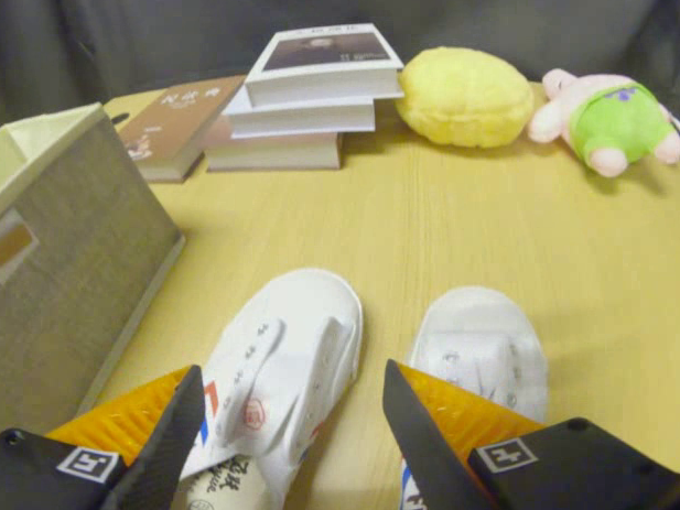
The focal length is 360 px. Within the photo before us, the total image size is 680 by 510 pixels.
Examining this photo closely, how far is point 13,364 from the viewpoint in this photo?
0.509ft

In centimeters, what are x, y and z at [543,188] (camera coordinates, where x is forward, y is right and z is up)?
(34.0, 22.2, 7.6)

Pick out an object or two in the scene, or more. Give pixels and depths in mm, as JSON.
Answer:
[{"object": "yellow plush cushion", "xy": [465, 98], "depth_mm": 333}, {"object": "round wooden table", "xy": [574, 264], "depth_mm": 274}]

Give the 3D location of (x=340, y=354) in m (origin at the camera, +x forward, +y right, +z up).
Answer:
(0.210, 0.001, -0.068)

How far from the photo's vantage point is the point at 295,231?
0.33 meters

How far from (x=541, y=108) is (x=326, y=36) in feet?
1.10

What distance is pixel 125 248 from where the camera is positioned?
0.26 meters

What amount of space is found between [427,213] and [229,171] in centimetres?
23.5

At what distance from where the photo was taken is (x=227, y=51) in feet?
2.25

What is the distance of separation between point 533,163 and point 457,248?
183 mm

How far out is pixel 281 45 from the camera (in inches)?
17.47

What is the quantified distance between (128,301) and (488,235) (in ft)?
1.07

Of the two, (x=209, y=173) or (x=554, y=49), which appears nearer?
(x=209, y=173)

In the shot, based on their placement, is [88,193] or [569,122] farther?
[569,122]

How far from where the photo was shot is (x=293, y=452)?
0.526 feet

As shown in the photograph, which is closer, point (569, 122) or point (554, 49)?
point (569, 122)

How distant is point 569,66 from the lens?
53.5cm

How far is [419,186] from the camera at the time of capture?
35.9 cm
